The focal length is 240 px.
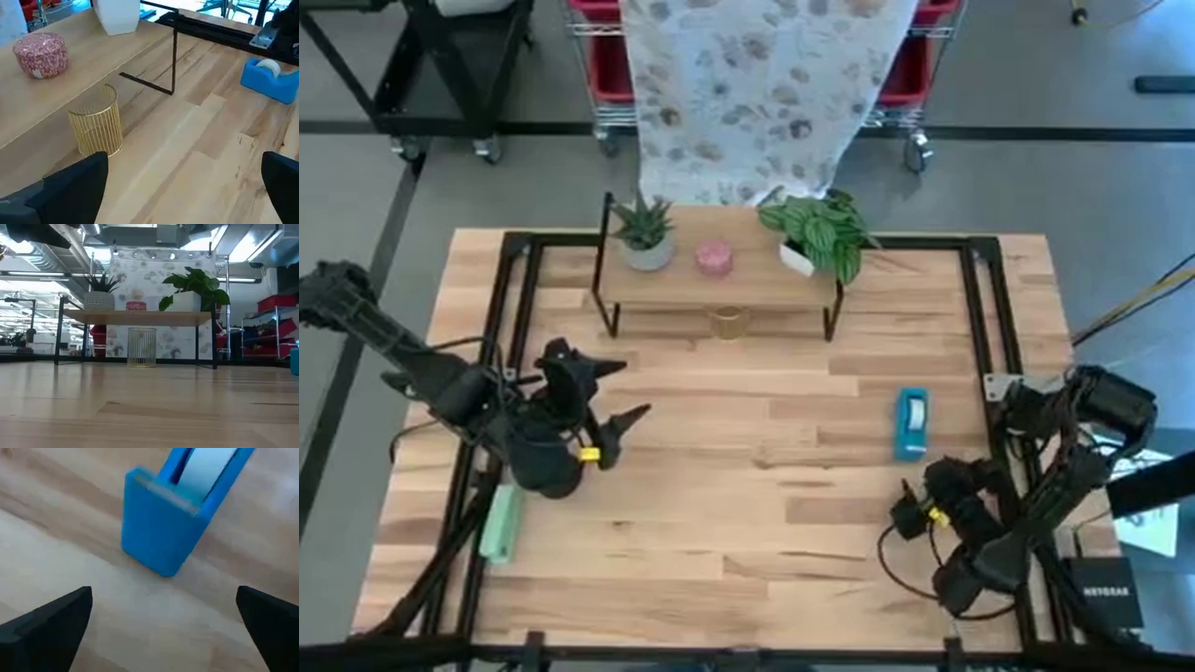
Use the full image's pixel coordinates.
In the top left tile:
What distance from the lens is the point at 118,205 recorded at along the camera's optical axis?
34.7 cm

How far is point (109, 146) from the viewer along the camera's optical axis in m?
0.403

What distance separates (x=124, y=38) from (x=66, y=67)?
11.8 cm

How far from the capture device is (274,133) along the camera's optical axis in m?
0.447

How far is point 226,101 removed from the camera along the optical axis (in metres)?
0.519

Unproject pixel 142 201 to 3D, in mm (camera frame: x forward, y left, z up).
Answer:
(349, 10, -133)

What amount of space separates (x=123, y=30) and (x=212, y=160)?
0.877 feet

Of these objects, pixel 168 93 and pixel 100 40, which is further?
pixel 168 93

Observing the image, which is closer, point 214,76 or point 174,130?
point 174,130

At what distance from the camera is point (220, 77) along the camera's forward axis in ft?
1.924

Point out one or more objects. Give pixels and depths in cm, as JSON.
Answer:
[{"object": "shelves", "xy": [51, 114], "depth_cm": 27.6}]

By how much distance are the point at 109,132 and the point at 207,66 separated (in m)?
0.356

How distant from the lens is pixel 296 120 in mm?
472

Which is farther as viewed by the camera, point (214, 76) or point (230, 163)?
point (214, 76)

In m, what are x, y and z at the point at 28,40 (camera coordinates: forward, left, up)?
(0.323, 0.159, 0.094)

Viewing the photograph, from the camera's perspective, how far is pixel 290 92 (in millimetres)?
487

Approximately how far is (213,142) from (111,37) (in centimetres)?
25.6

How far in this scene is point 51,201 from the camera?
0.204ft
